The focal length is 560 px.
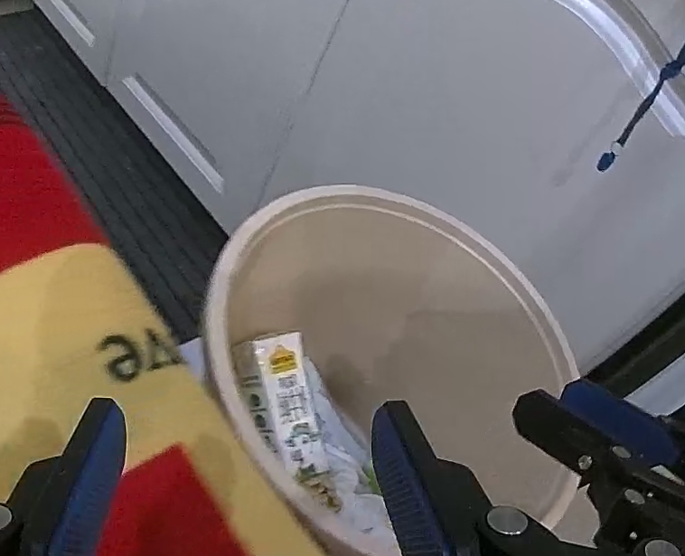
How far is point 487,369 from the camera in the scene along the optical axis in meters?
0.439

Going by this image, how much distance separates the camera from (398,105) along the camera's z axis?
559 mm

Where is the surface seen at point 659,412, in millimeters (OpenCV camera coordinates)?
(247, 100, 369)

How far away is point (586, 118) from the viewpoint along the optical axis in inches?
17.09

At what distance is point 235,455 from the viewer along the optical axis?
0.173 metres

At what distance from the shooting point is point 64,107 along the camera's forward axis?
94.3 cm

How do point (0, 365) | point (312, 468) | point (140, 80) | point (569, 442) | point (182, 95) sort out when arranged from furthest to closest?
point (140, 80) > point (182, 95) > point (312, 468) > point (569, 442) > point (0, 365)

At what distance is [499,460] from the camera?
1.339ft

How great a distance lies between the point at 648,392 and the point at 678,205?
0.512ft

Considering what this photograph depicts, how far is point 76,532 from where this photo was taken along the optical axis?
0.250ft

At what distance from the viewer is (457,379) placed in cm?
46.6

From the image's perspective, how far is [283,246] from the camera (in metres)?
0.378

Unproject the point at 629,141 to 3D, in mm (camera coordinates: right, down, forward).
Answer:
(246, -112, 416)

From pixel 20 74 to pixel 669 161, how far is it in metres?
1.129

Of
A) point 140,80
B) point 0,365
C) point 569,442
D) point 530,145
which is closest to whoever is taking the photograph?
point 0,365

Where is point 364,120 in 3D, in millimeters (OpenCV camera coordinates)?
(28, -172, 598)

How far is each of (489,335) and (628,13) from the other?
290mm

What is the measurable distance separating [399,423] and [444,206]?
1.573 ft

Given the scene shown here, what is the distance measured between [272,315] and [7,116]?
0.880 feet

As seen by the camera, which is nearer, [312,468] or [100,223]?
[312,468]

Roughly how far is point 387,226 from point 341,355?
6.24 inches

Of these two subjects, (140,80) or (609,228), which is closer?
(609,228)

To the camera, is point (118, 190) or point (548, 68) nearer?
point (548, 68)
